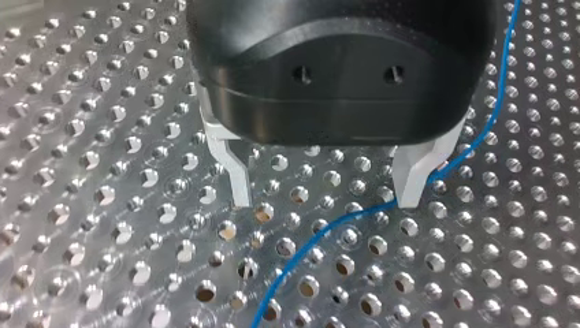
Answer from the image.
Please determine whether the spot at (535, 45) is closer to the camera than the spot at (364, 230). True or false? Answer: False
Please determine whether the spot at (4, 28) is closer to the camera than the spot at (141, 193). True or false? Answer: False
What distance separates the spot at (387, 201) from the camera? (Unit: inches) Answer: 8.4 inches
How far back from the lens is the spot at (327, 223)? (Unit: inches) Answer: 7.9 inches
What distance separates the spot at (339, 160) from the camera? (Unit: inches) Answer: 8.6 inches
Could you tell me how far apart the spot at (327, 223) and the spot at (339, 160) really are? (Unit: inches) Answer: 1.5 inches
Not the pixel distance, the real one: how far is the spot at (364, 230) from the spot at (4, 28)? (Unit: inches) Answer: 8.6 inches
